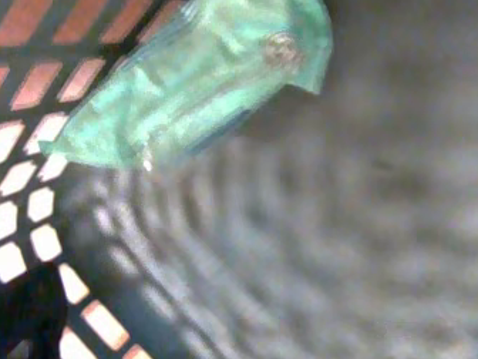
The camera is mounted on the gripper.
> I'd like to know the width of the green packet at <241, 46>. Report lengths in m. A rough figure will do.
I'd put it at 0.05 m.
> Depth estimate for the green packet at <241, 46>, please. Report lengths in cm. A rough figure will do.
Looks like 17 cm.
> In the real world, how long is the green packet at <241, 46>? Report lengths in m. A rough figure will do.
0.12 m.
